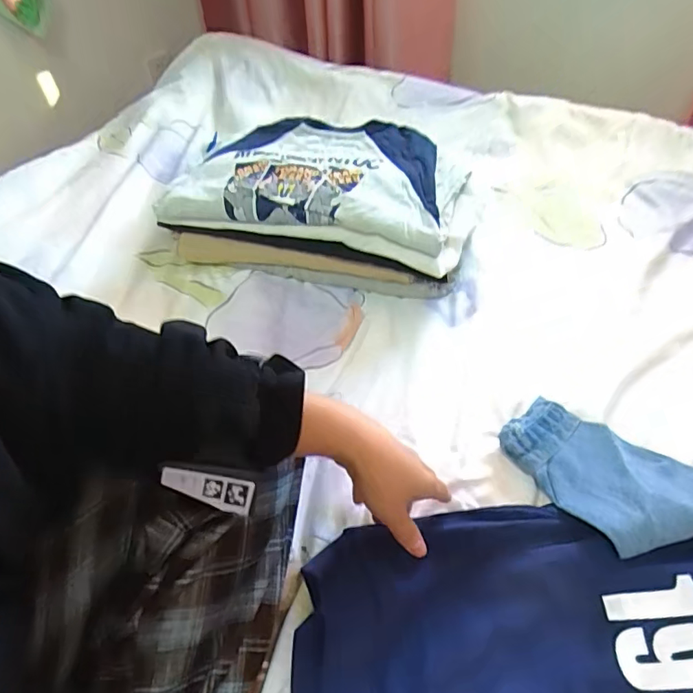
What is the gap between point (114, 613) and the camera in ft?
1.136

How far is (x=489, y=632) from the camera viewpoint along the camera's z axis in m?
0.411

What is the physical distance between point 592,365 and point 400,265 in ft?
0.832

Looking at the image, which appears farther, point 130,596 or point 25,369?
point 130,596

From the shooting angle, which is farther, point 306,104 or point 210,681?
point 306,104

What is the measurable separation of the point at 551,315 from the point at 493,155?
1.223 ft

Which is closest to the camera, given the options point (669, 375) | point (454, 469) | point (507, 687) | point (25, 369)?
point (25, 369)

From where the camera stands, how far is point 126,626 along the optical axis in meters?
0.347

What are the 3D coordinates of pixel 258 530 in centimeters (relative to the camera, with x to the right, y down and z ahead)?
(-6.8, 14.2, 38.9)

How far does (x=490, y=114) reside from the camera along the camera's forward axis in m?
0.879

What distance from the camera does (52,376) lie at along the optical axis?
0.293 meters

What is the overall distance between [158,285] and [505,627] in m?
0.576

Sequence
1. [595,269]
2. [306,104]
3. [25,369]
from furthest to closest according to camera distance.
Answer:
[306,104], [595,269], [25,369]

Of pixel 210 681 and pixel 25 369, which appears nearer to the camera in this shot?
pixel 25 369

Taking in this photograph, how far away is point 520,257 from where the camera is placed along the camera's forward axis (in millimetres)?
676

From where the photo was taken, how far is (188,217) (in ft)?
2.154

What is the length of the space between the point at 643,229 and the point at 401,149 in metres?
0.365

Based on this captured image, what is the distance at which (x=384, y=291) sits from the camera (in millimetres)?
678

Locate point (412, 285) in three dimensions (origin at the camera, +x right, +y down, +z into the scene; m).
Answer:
(0.086, -0.079, 0.658)

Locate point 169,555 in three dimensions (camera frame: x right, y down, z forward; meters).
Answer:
(-0.121, 0.143, 0.346)

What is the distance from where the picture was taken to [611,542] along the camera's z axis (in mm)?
431

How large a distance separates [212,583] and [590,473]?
0.352m

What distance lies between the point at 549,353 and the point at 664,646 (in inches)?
11.87
